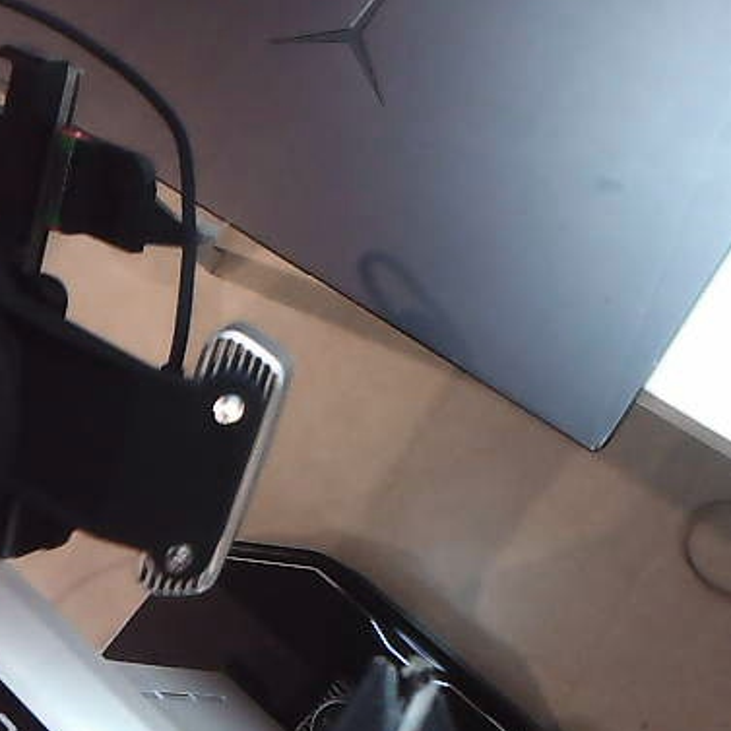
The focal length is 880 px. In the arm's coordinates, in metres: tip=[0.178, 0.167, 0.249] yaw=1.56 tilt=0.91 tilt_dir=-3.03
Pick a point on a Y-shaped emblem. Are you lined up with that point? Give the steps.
Y-shaped emblem: pixel (353, 31)
Where the gripper would land if lowered vertically: (609, 646)
Gap right in the image ≈ -0.081 m
Gap up in the image ≈ 0.240 m
Image right, in the arm's axes = (cos(yaw), sin(yaw)) = (cos(1.56), sin(1.56)) = (0.011, 1.000)
Image up, in the arm's axes = (-sin(yaw), cos(yaw)) = (-1.000, 0.011)
Move = gap right · image right + gap up · image up = -0.081 · (0.011, 1.000) + 0.240 · (-1.000, 0.011) = (-0.241, -0.078) m
New position = tip + move = (0.178, 0.167) + (-0.241, -0.078) = (-0.063, 0.089) m
Length of the move = √((-0.241)² + (-0.078)²) = 0.253 m
Lined up (within 0.02 m)? 0.253 ≥ 0.02, so no
